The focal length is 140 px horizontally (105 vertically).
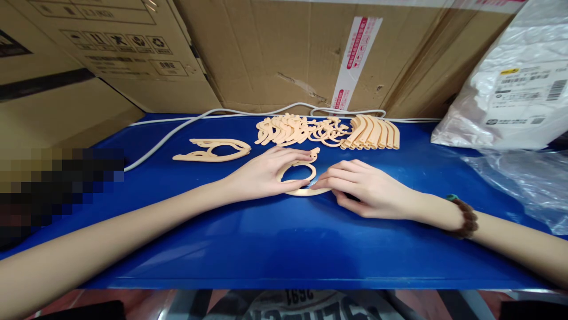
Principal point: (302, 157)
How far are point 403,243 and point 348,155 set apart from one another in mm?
187

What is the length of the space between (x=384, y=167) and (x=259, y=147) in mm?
244

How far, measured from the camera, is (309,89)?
33.2 centimetres

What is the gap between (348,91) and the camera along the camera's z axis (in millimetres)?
337

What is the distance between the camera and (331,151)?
288 millimetres

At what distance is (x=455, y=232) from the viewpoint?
6.26 inches

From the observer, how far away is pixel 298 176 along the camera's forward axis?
24.5cm

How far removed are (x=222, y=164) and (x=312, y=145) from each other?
0.177m

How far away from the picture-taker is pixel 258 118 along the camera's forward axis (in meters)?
0.364

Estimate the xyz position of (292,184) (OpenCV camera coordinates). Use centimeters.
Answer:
(-1.4, 5.1, 20.5)

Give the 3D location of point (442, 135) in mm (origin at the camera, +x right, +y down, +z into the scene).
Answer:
(322, -69, 331)

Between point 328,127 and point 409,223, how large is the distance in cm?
26.4

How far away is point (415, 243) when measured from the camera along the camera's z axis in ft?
0.579

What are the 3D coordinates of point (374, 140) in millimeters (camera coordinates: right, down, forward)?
(145, -46, 285)

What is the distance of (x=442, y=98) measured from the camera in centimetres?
33.6

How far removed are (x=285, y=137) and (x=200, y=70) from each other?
23.3 cm

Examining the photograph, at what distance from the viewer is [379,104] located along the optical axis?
369 millimetres
